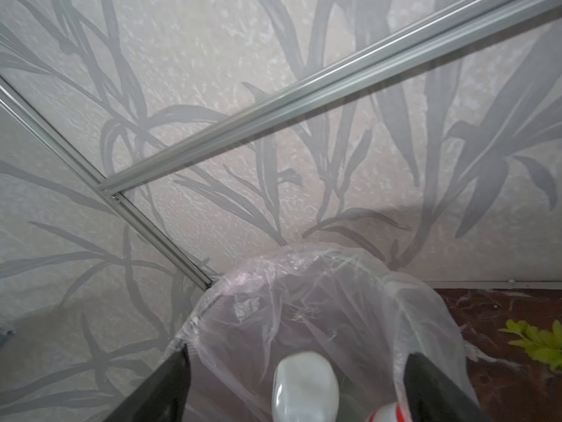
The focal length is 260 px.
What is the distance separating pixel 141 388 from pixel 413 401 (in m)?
0.086

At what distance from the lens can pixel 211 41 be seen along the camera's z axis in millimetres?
349

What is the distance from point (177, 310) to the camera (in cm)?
80.1

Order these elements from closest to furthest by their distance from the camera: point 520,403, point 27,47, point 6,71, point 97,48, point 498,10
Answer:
1. point 498,10
2. point 520,403
3. point 97,48
4. point 27,47
5. point 6,71

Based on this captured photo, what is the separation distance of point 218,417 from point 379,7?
44.1cm

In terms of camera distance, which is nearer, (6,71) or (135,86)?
(135,86)

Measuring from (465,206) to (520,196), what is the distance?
6.2 cm

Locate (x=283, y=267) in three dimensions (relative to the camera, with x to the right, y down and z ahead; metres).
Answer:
(0.003, 0.058, 0.279)

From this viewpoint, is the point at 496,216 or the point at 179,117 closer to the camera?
the point at 496,216

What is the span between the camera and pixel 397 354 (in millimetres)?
159

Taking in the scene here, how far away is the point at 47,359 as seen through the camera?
0.567 meters

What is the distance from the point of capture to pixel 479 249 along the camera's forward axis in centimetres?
39.9

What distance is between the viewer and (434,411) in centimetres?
7.2

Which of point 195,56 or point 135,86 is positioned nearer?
point 195,56

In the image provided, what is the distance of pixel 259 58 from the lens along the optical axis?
0.340m

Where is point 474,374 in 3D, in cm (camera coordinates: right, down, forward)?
(27.1, 21.3, 34.2)

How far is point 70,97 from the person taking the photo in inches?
20.55

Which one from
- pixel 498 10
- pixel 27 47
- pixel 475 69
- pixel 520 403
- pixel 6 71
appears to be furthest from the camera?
pixel 6 71

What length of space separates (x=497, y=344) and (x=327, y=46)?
17.45 inches

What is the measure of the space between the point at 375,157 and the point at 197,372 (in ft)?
1.112

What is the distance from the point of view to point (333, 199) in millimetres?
451

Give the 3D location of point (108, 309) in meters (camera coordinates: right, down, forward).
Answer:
(-0.432, 0.233, 0.666)

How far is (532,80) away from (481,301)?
0.307 m
